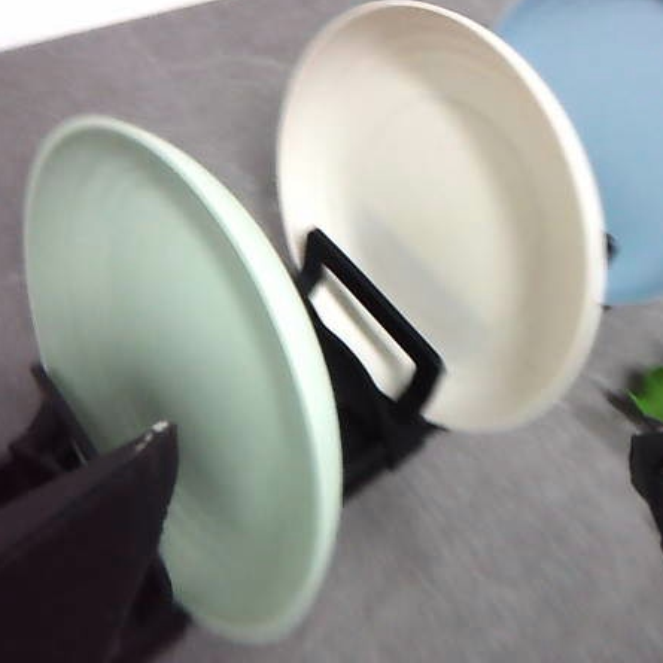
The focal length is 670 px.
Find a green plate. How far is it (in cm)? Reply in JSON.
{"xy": [167, 371], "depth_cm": 27.1}
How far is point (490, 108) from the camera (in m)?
0.288
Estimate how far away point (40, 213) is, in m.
0.289
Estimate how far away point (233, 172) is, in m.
0.490
